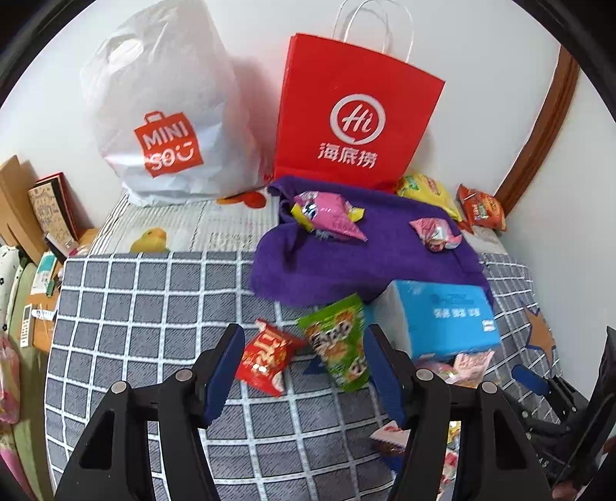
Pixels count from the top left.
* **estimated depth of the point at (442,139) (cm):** 41.6
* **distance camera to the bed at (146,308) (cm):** 21.6
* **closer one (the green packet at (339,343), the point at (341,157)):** green packet at (339,343)
